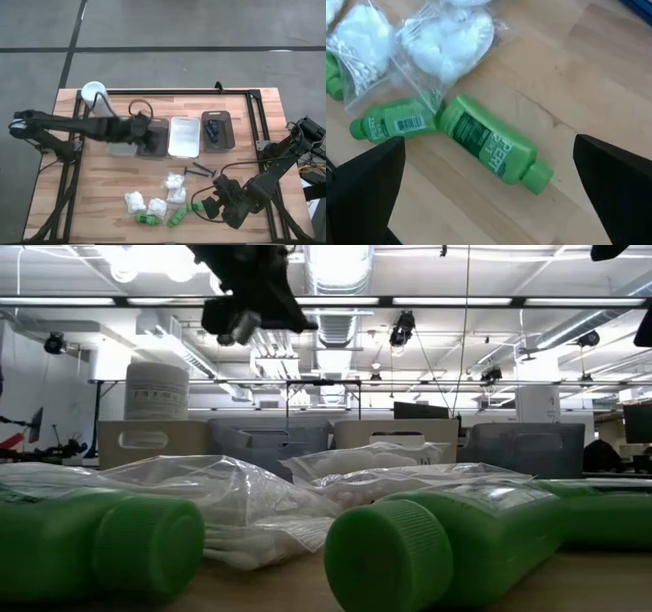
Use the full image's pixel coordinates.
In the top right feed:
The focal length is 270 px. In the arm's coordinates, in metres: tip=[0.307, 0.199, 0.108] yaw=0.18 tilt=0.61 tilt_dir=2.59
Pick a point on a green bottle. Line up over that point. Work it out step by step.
Green bottle: at (492, 149)
Going straight down, the gripper lands at: (552, 133)
Offset right in the image ≈ -0.039 m
Offset up in the image ≈ -0.011 m
Image right, in the arm's axes = (cos(yaw), sin(yaw)) = (cos(0.18), sin(0.18)) = (0.984, 0.179)
Image up, in the arm's axes = (-sin(yaw), cos(yaw)) = (-0.179, 0.984)
Move = offset right × image right + offset up × image up = -0.039 × (0.984, 0.179) + (-0.011) × (-0.179, 0.984) = (-0.036, -0.018) m
Target = tip + move = (0.307, 0.199) + (-0.036, -0.018) = (0.271, 0.181) m
Distance to move = √((-0.036)² + (-0.018)²) = 0.040 m
Lined up to begin with (within 0.02 m)? 0.040 ≥ 0.02, so no
